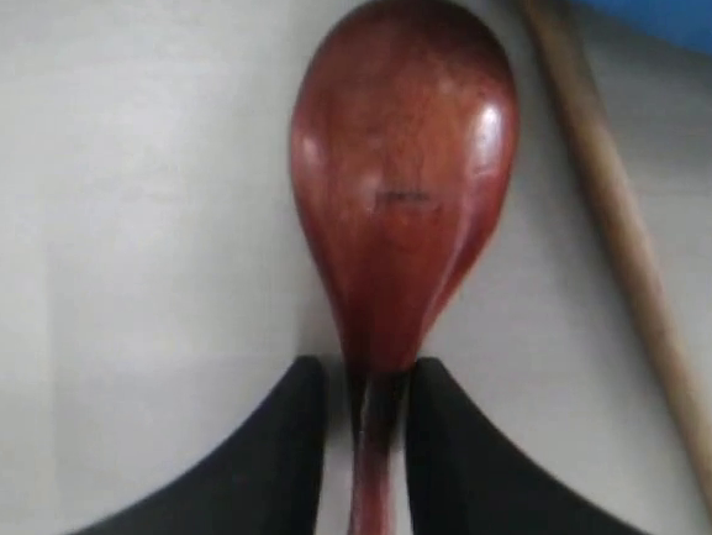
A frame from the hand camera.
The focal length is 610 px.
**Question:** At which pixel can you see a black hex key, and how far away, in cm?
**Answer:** can't see any black hex key

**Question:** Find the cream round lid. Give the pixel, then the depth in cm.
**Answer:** no cream round lid visible

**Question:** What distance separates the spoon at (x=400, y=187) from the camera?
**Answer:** 9.2 centimetres

